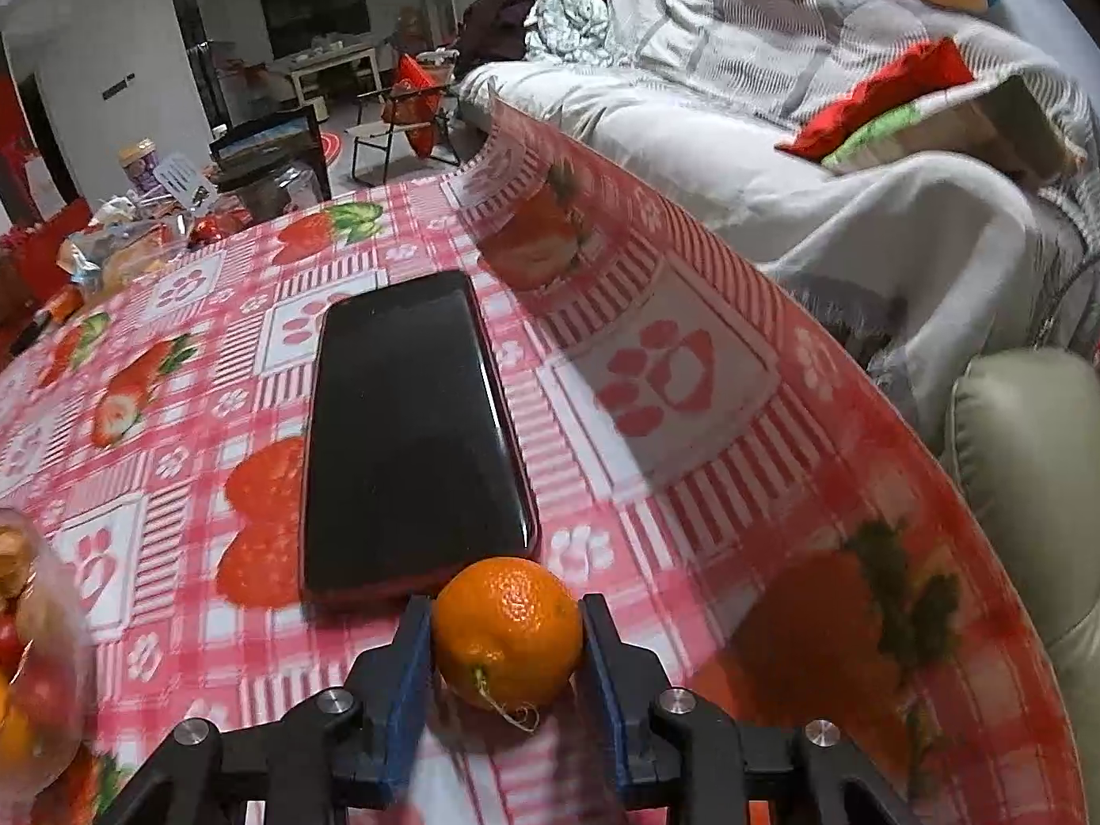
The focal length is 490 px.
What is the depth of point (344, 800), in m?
0.062
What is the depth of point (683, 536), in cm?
13.7
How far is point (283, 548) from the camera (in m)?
0.155
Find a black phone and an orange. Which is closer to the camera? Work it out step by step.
Black phone: pixel (416, 482), depth ≈ 15.3 cm
Orange: pixel (504, 621), depth ≈ 10.1 cm
Depths: 10.1 < 15.3
Answer: orange
